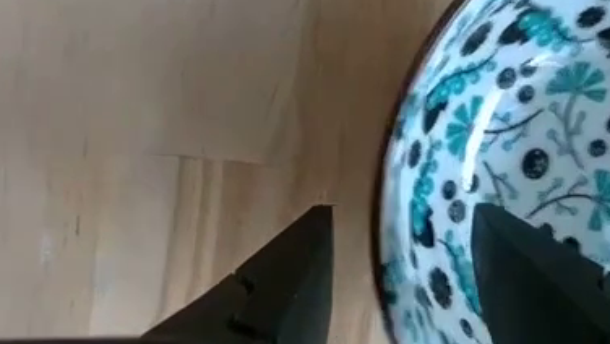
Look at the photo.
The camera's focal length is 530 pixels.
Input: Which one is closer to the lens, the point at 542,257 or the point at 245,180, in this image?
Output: the point at 542,257
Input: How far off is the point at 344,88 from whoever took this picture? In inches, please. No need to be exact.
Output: about 6 inches
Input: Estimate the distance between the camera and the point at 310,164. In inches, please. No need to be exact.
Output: about 6 inches
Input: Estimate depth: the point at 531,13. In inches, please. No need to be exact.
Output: about 5 inches
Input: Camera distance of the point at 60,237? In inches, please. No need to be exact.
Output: about 5 inches
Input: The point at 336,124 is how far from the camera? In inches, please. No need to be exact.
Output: about 6 inches
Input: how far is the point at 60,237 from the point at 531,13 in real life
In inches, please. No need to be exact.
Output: about 5 inches
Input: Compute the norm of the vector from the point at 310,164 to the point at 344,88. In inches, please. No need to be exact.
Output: about 1 inch
